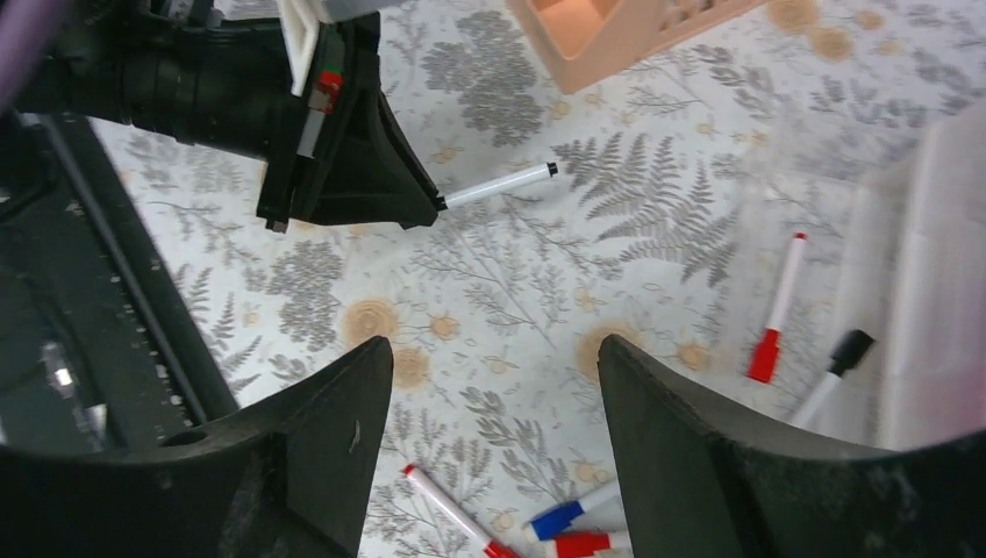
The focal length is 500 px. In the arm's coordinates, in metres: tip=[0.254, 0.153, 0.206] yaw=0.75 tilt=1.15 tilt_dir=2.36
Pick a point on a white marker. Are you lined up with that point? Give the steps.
White marker: at (484, 191)
Going straight down, the gripper lands at: (527, 392)
Gap right in the picture ≈ -0.024 m
Gap up in the picture ≈ 0.130 m
Picture right, in the arm's axes = (cos(yaw), sin(yaw)) = (cos(0.75), sin(0.75)) = (0.732, 0.682)
Picture up, in the arm's axes = (-sin(yaw), cos(yaw)) = (-0.682, 0.732)
Move = gap right × picture right + gap up × picture up = -0.024 × (0.732, 0.682) + 0.130 × (-0.682, 0.732) = (-0.106, 0.079) m
New position = tip + move = (0.254, 0.153) + (-0.106, 0.079) = (0.148, 0.232) m
Length of the move = √((-0.106)² + 0.079²) = 0.132 m
Lined up (within 0.02 m)? 0.132 ≥ 0.02, so no
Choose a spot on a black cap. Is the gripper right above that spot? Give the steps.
Black cap: at (857, 342)
Going straight down, the gripper lands at: (527, 392)
Gap right in the picture ≈ 0.209 m
Gap up in the picture ≈ 0.027 m
Picture right, in the arm's axes = (cos(yaw), sin(yaw)) = (cos(0.75), sin(0.75)) = (0.732, 0.682)
Picture up, in the arm's axes = (-sin(yaw), cos(yaw)) = (-0.682, 0.732)
Move = gap right × picture right + gap up × picture up = 0.209 × (0.732, 0.682) + 0.027 × (-0.682, 0.732) = (0.135, 0.162) m
New position = tip + move = (0.254, 0.153) + (0.135, 0.162) = (0.389, 0.315) m
Length of the move = √(0.135² + 0.162²) = 0.211 m
Lined up (within 0.02 m)? 0.211 ≥ 0.02, so no
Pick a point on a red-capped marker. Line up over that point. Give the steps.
Red-capped marker: at (412, 476)
Going straight down, the gripper lands at: (527, 392)
Gap right in the picture ≈ -0.077 m
Gap up in the picture ≈ -0.053 m
Picture right, in the arm's axes = (cos(yaw), sin(yaw)) = (cos(0.75), sin(0.75)) = (0.732, 0.682)
Picture up, in the arm's axes = (-sin(yaw), cos(yaw)) = (-0.682, 0.732)
Move = gap right × picture right + gap up × picture up = -0.077 × (0.732, 0.682) + (-0.053) × (-0.682, 0.732) = (-0.020, -0.091) m
New position = tip + move = (0.254, 0.153) + (-0.020, -0.091) = (0.234, 0.062) m
Length of the move = √((-0.020)² + (-0.091)²) = 0.093 m
Lined up to begin with (within 0.02 m)? 0.093 ≥ 0.02, so no
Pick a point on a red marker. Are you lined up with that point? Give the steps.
Red marker: at (769, 348)
Going straight down, the gripper lands at: (527, 392)
Gap right in the picture ≈ 0.155 m
Gap up in the picture ≈ 0.025 m
Picture right, in the arm's axes = (cos(yaw), sin(yaw)) = (cos(0.75), sin(0.75)) = (0.732, 0.682)
Picture up, in the arm's axes = (-sin(yaw), cos(yaw)) = (-0.682, 0.732)
Move = gap right × picture right + gap up × picture up = 0.155 × (0.732, 0.682) + 0.025 × (-0.682, 0.732) = (0.096, 0.124) m
New position = tip + move = (0.254, 0.153) + (0.096, 0.124) = (0.350, 0.277) m
Length of the move = √(0.096² + 0.124²) = 0.157 m
Lined up (within 0.02 m)? 0.157 ≥ 0.02, so no
